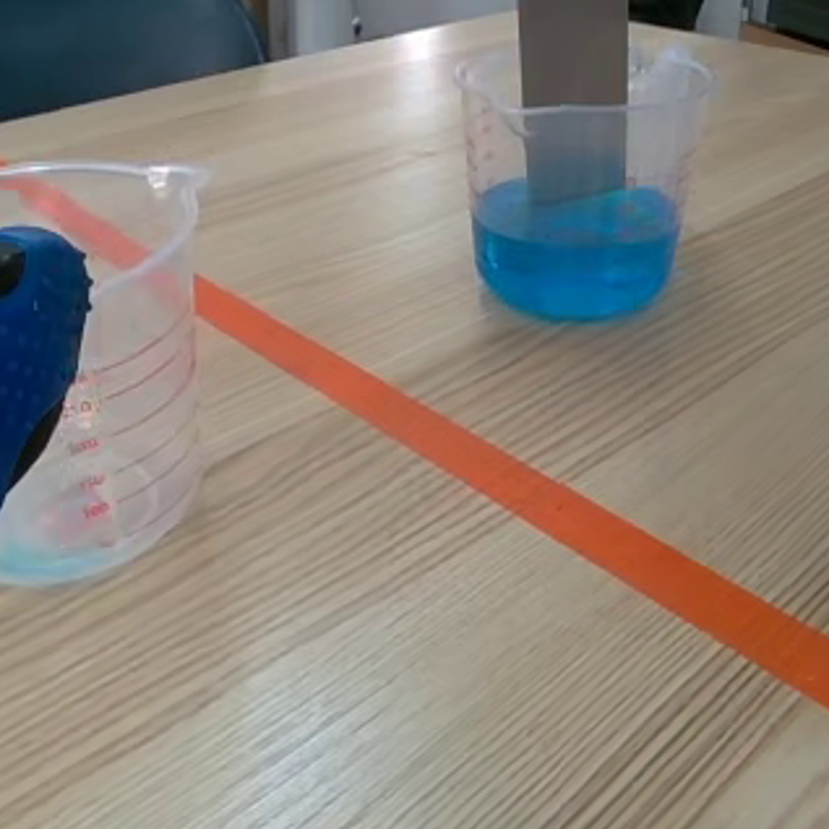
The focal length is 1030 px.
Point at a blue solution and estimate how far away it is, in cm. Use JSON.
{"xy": [587, 259], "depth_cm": 36.6}
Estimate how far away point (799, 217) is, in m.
0.47
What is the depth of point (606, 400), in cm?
33.6
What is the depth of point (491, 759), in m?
0.21
